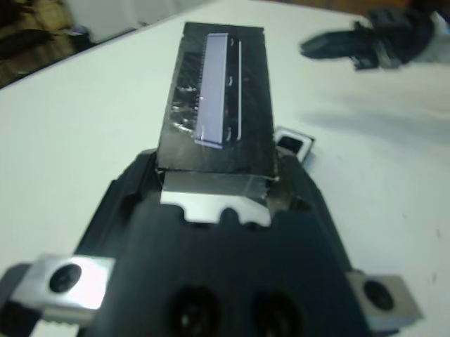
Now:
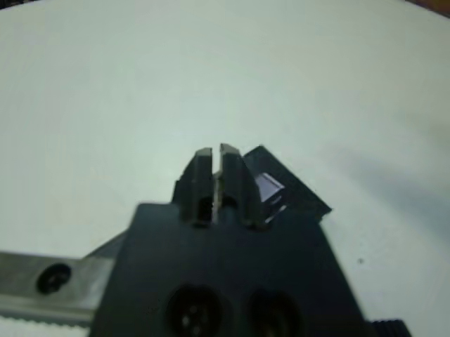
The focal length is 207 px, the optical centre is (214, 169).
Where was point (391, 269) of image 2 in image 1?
[360, 159]
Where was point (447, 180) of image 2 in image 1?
[375, 114]
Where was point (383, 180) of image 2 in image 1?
[343, 123]
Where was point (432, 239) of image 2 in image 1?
[375, 142]
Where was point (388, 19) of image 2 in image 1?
[314, 24]
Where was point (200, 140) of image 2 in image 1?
hidden
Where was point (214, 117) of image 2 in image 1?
hidden
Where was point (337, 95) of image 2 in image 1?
[302, 85]
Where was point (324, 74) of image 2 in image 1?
[289, 75]
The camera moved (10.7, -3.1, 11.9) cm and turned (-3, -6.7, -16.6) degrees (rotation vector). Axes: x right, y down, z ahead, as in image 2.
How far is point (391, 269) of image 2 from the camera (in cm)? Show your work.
Match in image 1: (360, 159)
Lens distortion: small
With the camera's turn undone = (360, 159) rotated by (3, 6.7, 16.6) degrees = (397, 197)
Parallax in y = 197 - 269 = -72 px
Pixels from centre = 197 - 169 = 28 px
Depth = (focal length * move down - pixels from centre * move ahead) / parallax = (207 * (-3.1) - 28 * 11.9) / (-72) = (-641.7 - 333.2) / (-72) = -974.9 / (-72) = 13.5 cm
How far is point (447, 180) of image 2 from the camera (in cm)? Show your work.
Match in image 1: (375, 114)
Lens distortion: too large to triangulate
Estimated depth ≈ 17.0 cm
